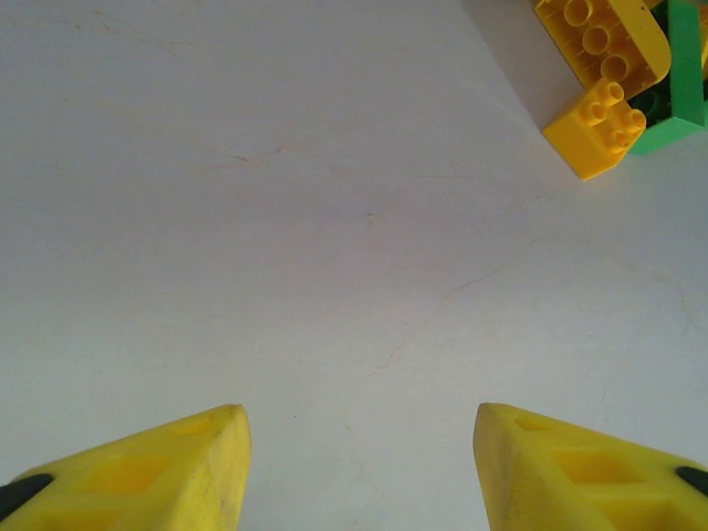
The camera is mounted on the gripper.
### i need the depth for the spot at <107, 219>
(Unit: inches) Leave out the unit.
5.6

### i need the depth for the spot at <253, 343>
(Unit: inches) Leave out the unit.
5.8

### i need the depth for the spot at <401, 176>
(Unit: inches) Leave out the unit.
7.0

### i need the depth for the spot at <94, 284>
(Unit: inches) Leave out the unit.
5.4

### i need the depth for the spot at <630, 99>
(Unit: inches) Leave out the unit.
8.0

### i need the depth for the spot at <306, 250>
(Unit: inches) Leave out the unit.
6.3

